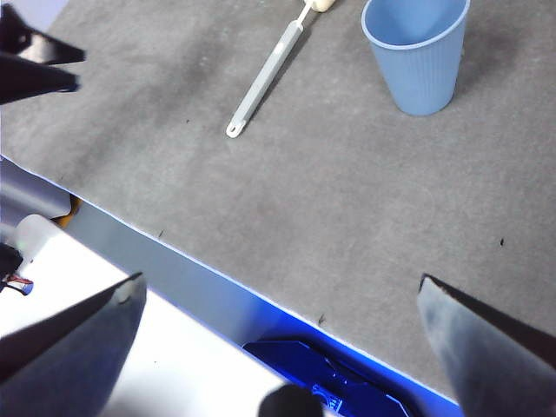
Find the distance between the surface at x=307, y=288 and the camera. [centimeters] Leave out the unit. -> 36.4
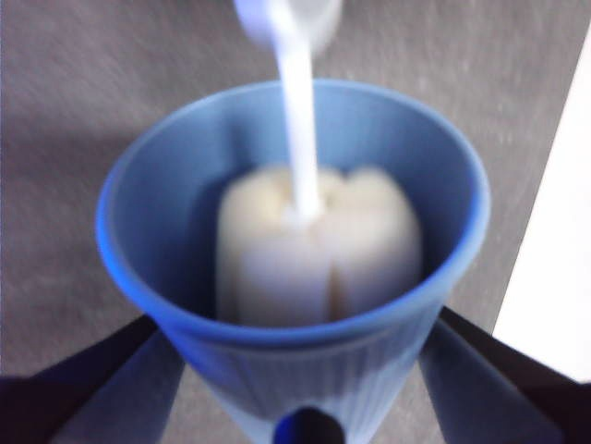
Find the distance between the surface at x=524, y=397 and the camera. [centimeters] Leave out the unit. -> 7.7
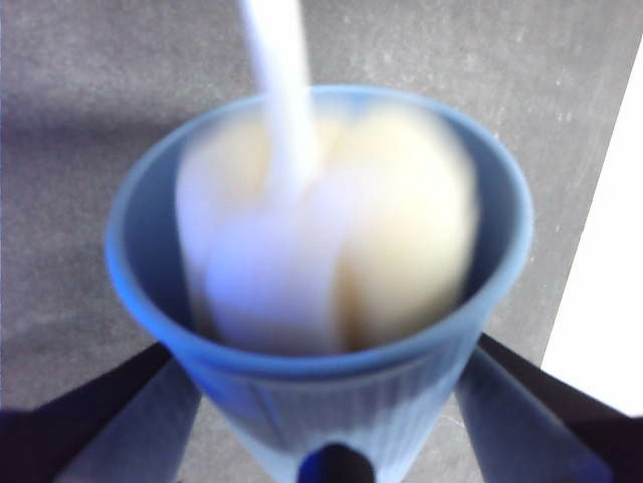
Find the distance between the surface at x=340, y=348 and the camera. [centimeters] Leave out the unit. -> 9.5
